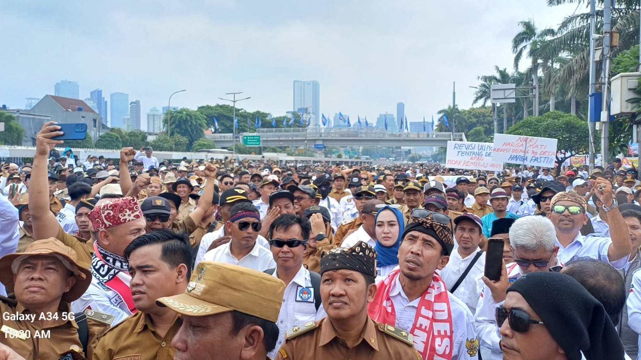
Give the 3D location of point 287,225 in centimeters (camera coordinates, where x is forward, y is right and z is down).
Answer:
(456, -27, 37)

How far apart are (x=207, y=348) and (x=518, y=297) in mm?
1468

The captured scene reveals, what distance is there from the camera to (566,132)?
31.8 metres

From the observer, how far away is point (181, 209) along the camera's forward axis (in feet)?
29.8

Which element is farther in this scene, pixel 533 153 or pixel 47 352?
pixel 533 153

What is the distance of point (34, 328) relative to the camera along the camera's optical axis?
3.05m

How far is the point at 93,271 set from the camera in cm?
387

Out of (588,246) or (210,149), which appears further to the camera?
(210,149)

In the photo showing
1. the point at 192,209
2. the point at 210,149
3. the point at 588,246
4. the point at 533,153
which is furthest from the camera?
the point at 210,149

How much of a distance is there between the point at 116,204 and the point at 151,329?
50.2 inches

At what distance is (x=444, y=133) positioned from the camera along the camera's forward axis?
7798 cm

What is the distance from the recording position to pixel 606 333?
2.52 metres

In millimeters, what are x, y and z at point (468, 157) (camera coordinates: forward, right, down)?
(19034, 5063, -763)

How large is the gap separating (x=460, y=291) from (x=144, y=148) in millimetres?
16360

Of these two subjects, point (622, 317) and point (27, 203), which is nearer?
point (622, 317)

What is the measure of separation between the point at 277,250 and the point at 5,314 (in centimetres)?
195

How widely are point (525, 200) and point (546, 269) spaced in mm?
9301

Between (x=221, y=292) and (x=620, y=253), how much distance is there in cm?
427

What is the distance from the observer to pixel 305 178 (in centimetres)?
1490

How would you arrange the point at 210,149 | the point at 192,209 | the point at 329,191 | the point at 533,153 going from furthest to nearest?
the point at 210,149 > the point at 533,153 > the point at 329,191 > the point at 192,209

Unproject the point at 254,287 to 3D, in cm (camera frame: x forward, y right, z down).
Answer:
(263, -31, 51)

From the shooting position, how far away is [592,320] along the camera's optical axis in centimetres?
252

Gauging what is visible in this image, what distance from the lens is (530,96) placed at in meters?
52.7
